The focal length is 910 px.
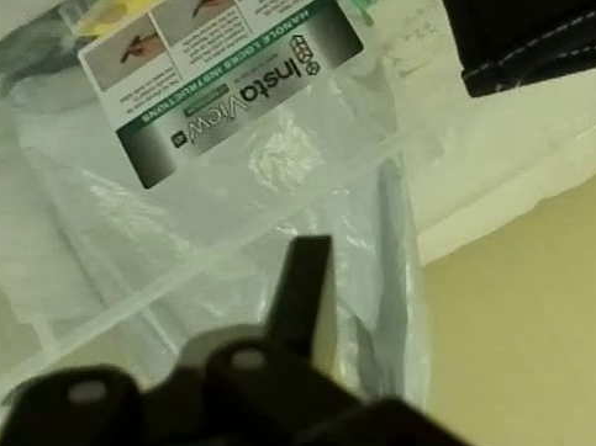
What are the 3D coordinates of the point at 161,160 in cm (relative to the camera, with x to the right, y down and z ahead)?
(-7.8, -3.7, 53.9)

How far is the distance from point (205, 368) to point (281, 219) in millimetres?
627

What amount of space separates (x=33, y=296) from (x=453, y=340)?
3.485 feet

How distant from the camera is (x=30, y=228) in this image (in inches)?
28.02

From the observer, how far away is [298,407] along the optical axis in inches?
4.24

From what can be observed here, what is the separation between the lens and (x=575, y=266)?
1526 millimetres

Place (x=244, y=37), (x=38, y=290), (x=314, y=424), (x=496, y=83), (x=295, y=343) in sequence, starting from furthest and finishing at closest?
(x=38, y=290), (x=244, y=37), (x=496, y=83), (x=295, y=343), (x=314, y=424)

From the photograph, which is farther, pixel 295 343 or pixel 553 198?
pixel 553 198

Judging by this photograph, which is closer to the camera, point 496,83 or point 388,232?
point 496,83

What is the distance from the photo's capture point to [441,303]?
163.0 centimetres

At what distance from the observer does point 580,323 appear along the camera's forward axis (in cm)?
152.4

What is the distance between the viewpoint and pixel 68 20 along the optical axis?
2.106 feet

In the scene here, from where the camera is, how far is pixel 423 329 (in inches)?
30.05

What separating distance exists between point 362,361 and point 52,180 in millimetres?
299

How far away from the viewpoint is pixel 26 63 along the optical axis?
68.7 centimetres

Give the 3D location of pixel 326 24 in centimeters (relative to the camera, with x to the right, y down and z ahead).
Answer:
(1.6, -11.5, 51.5)

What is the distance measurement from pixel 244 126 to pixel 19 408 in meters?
0.42

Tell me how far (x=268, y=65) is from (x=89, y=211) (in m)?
0.26

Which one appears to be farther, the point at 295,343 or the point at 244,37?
the point at 244,37

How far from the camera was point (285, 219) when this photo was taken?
750 mm

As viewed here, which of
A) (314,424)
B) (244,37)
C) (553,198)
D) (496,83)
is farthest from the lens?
(553,198)

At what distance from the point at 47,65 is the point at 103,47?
0.15 meters

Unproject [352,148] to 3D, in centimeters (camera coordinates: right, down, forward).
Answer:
(4.2, -5.8, 69.6)
